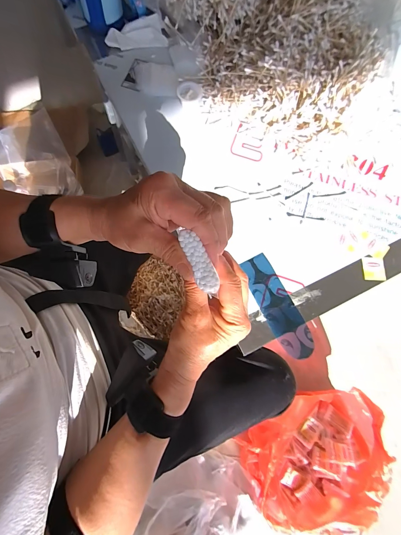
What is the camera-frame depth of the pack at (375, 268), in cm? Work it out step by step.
Edge pixels: (362, 269), (385, 269)
True size across the view ~ 4.3 cm
Size in the image = 385 - 362 = 23 px
Focal length ~ 250 px
Distance from the camera = focal length * true size / size in the image = 250 * 4.3 / 23 = 46.7 cm
